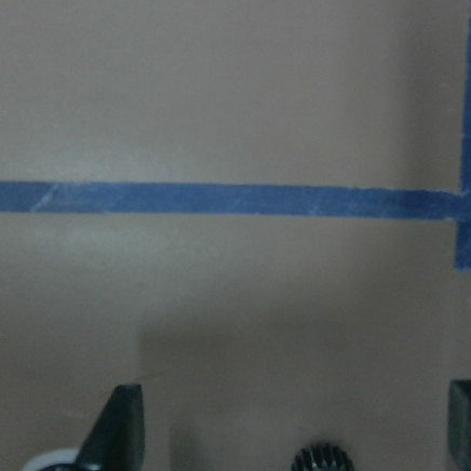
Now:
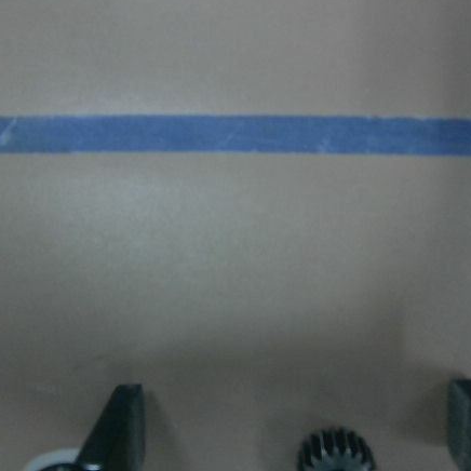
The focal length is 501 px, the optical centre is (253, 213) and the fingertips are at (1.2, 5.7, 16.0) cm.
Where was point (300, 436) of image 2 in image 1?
[293, 450]
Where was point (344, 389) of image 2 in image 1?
[329, 410]
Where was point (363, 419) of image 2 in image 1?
[346, 435]
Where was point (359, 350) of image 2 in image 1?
[342, 377]
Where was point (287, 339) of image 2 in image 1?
[282, 368]
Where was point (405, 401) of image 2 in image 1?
[380, 420]
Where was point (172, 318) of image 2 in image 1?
[184, 352]
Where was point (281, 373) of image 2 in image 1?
[277, 396]
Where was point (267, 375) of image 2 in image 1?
[265, 398]
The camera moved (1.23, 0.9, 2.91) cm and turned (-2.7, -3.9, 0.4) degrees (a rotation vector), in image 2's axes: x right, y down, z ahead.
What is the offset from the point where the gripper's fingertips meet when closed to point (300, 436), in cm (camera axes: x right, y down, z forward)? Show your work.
Same point in image 1: (293, 450)
Lens distortion: small
Corrected for the turn = (293, 450) rotated by (2.7, 3.9, -0.4) degrees = (328, 423)
Disparity in x = 328 − 300 = 28 px
Pixels from centre = 328 − 253 = 75 px
Depth = (focal length × move right − pixels from centre × move ahead) / disparity = (501 × 1.23 − 75 × 2.91) / 28 = (616.23 − 218.25) / 28 = 397.98 / 28 = 14.2 cm
Right of the camera = (x − centre x) × depth / focal length = (300 − 253) × 14.2 / 501 = 1.3 cm
Down from the camera = (y − centre y) × depth / focal length = (436 − 213) × 14.2 / 501 = 6.3 cm
Offset = (right, down, depth) − fingertips = (1.3, 6.3, 14.2) − (1.2, 5.7, 16.0) = (0.1, 0.6, -1.8) cm
If I closed now, would that point be between the fingertips? yes
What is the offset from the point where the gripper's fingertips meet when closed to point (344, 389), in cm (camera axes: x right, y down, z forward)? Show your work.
Same point in image 1: (329, 410)
Lens distortion: small
Corrected for the turn = (329, 410) rotated by (2.7, 3.9, -0.4) degrees = (364, 385)
Disparity in x = 364 − 344 = 20 px
Pixels from centre = 364 − 253 = 111 px
Depth = (focal length × move right − pixels from centre × move ahead) / disparity = (501 × 1.23 − 111 × 2.91) / 20 = (616.23 − 323.01) / 20 = 293.22 / 20 = 14.7 cm
Right of the camera = (x − centre x) × depth / focal length = (344 − 253) × 14.7 / 501 = 2.7 cm
Down from the camera = (y − centre y) × depth / focal length = (389 − 213) × 14.7 / 501 = 5.2 cm
Offset = (right, down, depth) − fingertips = (2.7, 5.2, 14.7) − (1.2, 5.7, 16.0) = (1.5, -0.5, -1.3) cm
If I closed now, would that point be between the fingertips? yes
